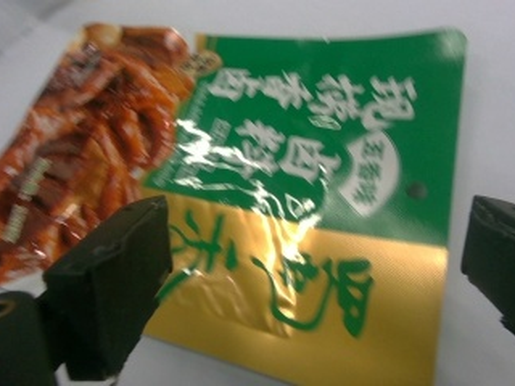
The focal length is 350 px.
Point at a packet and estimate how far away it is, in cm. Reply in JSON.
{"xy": [304, 179], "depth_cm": 15.4}
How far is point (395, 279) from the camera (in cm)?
12.9
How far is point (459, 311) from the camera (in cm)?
13.2
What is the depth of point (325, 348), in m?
0.126
